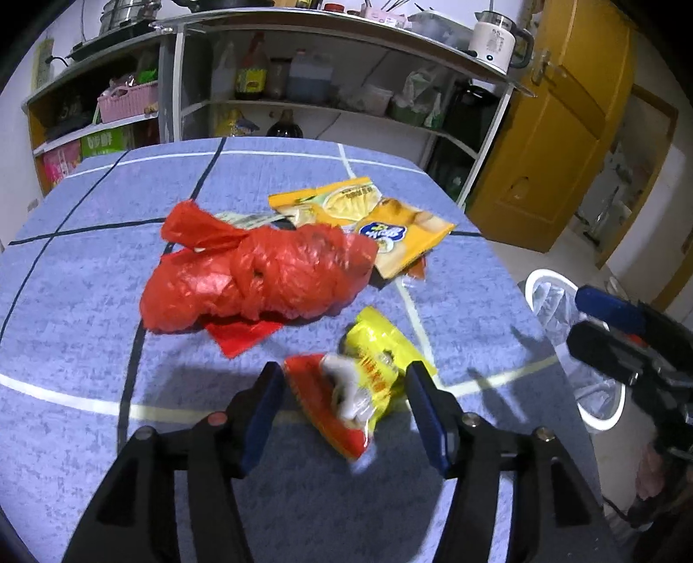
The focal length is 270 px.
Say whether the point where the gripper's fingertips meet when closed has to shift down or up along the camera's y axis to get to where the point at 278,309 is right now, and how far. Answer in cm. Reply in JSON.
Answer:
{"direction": "up", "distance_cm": 2.9}

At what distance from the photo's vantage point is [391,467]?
0.343 feet

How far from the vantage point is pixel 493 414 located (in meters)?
0.13

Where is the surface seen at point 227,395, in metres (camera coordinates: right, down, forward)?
(-0.055, 0.046, 0.111)

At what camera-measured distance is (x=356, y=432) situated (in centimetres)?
10.1

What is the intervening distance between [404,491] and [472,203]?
1142 mm

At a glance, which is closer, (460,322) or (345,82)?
(460,322)

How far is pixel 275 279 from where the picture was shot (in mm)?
115

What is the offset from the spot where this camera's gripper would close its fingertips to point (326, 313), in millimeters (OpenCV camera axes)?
(-9, -25, 25)

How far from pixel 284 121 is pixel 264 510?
3.781 ft

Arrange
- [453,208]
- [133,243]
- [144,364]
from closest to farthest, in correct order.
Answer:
[144,364]
[133,243]
[453,208]

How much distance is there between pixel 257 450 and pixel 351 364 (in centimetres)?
5.4

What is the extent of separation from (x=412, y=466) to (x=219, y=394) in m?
0.10

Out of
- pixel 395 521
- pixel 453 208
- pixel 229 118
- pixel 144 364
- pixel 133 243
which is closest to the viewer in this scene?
pixel 395 521

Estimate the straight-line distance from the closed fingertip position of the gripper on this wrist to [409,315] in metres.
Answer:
0.06

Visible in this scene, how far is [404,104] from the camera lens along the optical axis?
81.5 centimetres

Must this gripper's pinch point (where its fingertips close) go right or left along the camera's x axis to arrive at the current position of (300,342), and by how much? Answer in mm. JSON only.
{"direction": "left", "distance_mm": 22}

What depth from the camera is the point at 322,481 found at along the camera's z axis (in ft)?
0.31

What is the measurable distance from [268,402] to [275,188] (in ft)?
0.69

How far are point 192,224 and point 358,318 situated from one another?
0.09 meters

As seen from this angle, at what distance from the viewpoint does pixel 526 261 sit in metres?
1.14

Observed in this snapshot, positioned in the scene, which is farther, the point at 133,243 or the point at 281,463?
the point at 133,243

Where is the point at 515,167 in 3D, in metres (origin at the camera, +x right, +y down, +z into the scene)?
(0.729, -0.547, 0.851)

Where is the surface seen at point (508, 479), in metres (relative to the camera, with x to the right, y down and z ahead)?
(0.095, 0.104, 0.103)

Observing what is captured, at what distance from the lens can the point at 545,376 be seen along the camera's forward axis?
0.16m

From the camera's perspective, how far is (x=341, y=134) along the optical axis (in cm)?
104.8

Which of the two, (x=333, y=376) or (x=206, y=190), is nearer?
(x=333, y=376)
